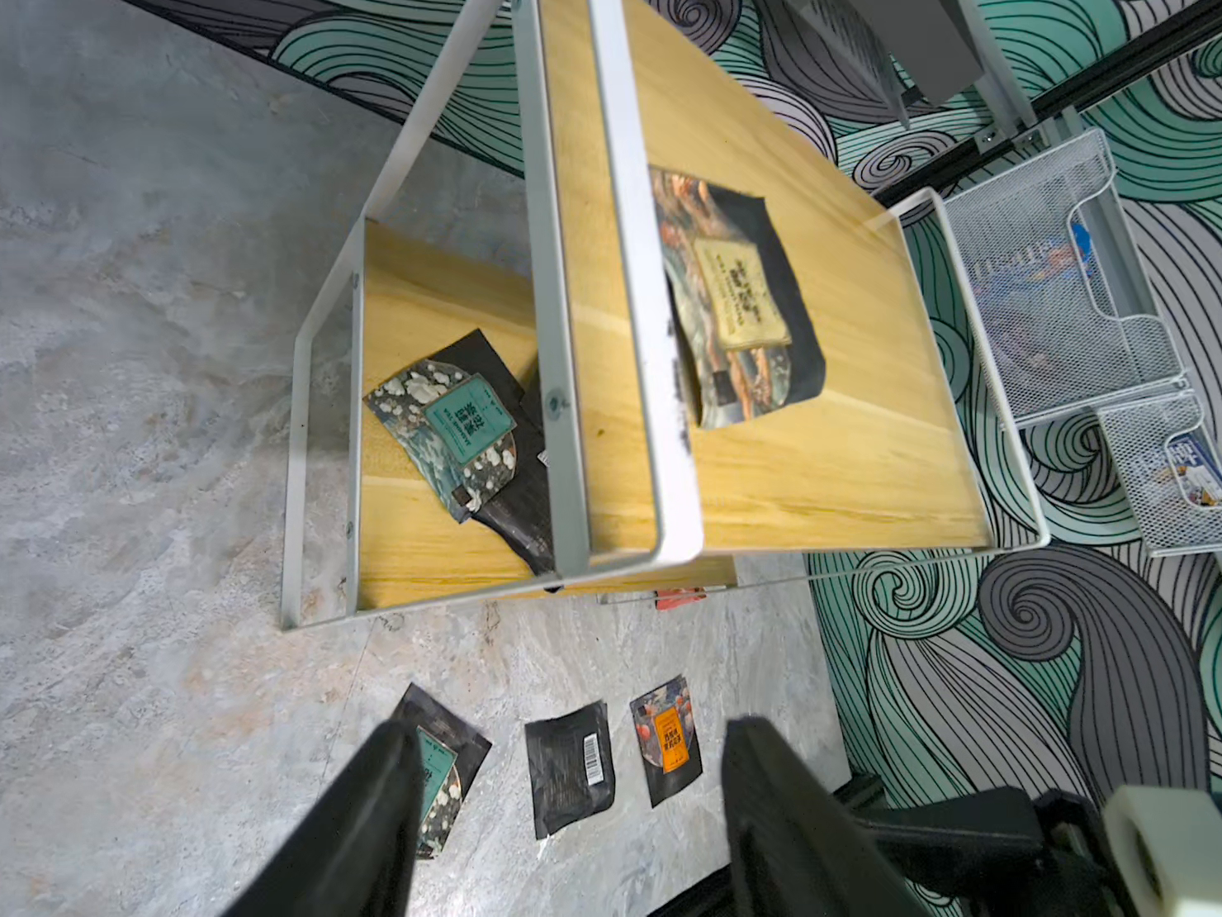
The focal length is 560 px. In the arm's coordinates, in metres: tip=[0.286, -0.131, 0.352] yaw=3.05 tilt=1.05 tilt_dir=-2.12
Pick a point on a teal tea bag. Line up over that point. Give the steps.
Teal tea bag: at (461, 431)
Going straight down, the gripper lands at: (234, 711)
Offset right in the image: about 0.053 m
Offset up in the image: about 0.130 m
Image right, in the arm's axes = (cos(yaw), sin(yaw)) = (cos(3.05), sin(3.05)) = (-0.996, 0.091)
Image up, in the arm's axes = (-sin(yaw), cos(yaw)) = (-0.091, -0.996)
Move = offset right * image right + offset up * image up = 0.053 * (-0.996, 0.091) + 0.130 * (-0.091, -0.996) = (-0.065, -0.125) m
Goal = tip + move = (0.286, -0.131) + (-0.065, -0.125) = (0.221, -0.256) m
Distance to move = sqrt((-0.065)^2 + (-0.125)^2) = 0.141 m
Lined up before the move (within 0.02 m)? 0.141 >= 0.02, so no
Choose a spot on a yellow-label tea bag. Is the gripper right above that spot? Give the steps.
Yellow-label tea bag: at (742, 303)
Going straight down, the gripper lands at: (234, 711)
Offset right in the image: about 0.073 m
Offset up in the image: about 0.120 m
Image right, in the arm's axes = (cos(yaw), sin(yaw)) = (cos(3.05), sin(3.05)) = (-0.996, 0.091)
Image up, in the arm's axes = (-sin(yaw), cos(yaw)) = (-0.091, -0.996)
Move = offset right * image right + offset up * image up = 0.073 * (-0.996, 0.091) + 0.120 * (-0.091, -0.996) = (-0.084, -0.113) m
Goal = tip + move = (0.286, -0.131) + (-0.084, -0.113) = (0.202, -0.244) m
Distance to move = sqrt((-0.084)^2 + (-0.113)^2) = 0.141 m
Lined up (within 0.02 m)? 0.141 >= 0.02, so no
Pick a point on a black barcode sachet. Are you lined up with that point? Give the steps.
Black barcode sachet: at (570, 767)
Going straight down, the gripper lands at: (234, 711)
Offset right in the image: about 0.263 m
Offset up in the image: about -0.043 m
Image right, in the arm's axes = (cos(yaw), sin(yaw)) = (cos(3.05), sin(3.05)) = (-0.996, 0.091)
Image up, in the arm's axes = (-sin(yaw), cos(yaw)) = (-0.091, -0.996)
Move = offset right * image right + offset up * image up = 0.263 * (-0.996, 0.091) + (-0.043) * (-0.091, -0.996) = (-0.258, 0.067) m
Goal = tip + move = (0.286, -0.131) + (-0.258, 0.067) = (0.028, -0.064) m
Distance to move = sqrt((-0.258)^2 + 0.067^2) = 0.267 m
Lined up (within 0.02 m)? 0.267 >= 0.02, so no
